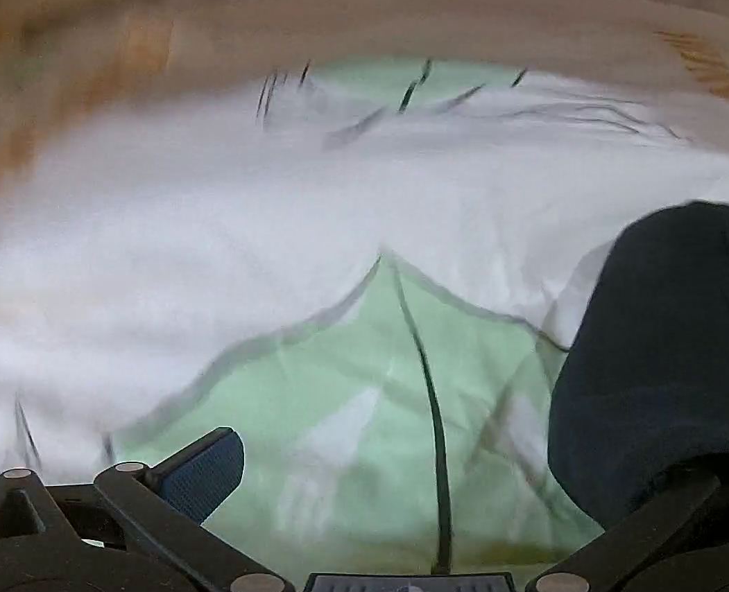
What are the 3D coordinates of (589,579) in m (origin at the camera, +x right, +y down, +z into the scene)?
(0.030, 0.039, 0.058)

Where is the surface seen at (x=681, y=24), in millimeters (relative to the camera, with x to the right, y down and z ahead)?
(521, -469, 662)

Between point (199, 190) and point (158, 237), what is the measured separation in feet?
0.13

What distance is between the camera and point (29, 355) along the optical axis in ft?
0.70

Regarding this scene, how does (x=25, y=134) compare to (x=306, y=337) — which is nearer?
(x=306, y=337)

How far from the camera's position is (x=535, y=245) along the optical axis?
241 mm

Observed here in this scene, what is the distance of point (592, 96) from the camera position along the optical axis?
0.41 m

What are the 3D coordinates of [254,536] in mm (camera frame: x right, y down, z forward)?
(-33, 70, 138)

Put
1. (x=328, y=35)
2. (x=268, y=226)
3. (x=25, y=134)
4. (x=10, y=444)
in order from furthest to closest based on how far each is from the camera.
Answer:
(x=328, y=35) → (x=25, y=134) → (x=268, y=226) → (x=10, y=444)

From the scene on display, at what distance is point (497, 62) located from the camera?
49.6 cm

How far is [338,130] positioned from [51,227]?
8.75 inches

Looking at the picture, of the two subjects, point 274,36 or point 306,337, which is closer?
point 306,337

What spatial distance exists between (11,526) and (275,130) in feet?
1.25

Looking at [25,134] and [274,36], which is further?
[274,36]

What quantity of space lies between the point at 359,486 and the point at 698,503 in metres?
0.10

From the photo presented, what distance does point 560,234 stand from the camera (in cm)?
24.6

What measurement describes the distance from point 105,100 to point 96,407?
54.6cm

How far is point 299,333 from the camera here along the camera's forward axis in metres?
0.21

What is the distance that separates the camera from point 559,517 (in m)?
0.13

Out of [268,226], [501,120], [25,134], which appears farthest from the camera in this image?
[25,134]

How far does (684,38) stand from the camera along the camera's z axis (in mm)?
625

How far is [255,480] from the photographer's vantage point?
157 mm

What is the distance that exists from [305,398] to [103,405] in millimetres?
86
